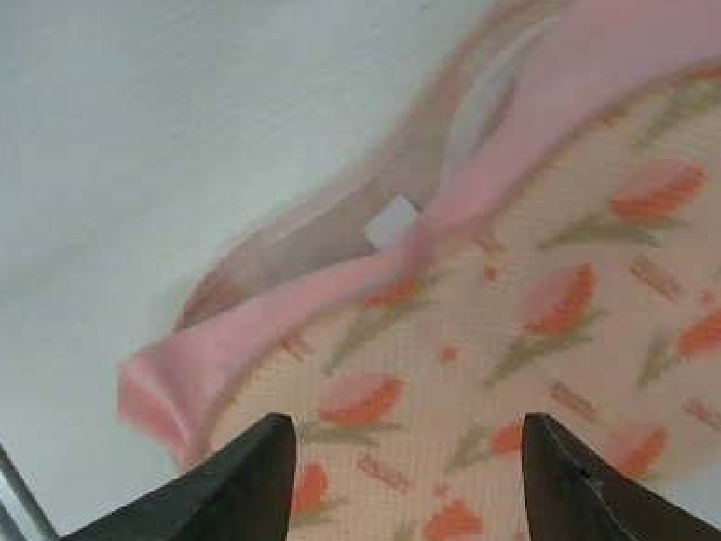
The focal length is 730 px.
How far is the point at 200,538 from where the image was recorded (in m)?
0.087

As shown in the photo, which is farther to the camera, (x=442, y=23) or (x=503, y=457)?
(x=442, y=23)

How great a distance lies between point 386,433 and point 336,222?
0.318 feet

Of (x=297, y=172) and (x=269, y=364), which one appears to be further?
(x=297, y=172)

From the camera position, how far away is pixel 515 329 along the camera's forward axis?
0.249 m

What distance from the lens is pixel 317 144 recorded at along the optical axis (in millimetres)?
310

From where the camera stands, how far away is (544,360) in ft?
0.825

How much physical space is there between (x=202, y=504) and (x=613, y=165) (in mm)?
184

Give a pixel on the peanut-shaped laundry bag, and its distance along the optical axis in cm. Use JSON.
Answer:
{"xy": [612, 360], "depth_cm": 25.2}

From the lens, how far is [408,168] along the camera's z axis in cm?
30.3

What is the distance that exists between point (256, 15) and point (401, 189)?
3.58 inches

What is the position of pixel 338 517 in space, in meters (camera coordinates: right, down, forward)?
(-0.008, 0.091, 0.266)

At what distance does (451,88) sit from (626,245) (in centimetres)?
10.1

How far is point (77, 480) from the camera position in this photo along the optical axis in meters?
0.350

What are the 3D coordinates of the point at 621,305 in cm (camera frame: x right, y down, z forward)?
(9.0, 1.2, 24.6)

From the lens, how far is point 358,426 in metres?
0.258

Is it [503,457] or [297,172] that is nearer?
[503,457]

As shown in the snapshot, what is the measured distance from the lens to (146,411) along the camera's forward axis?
294 mm
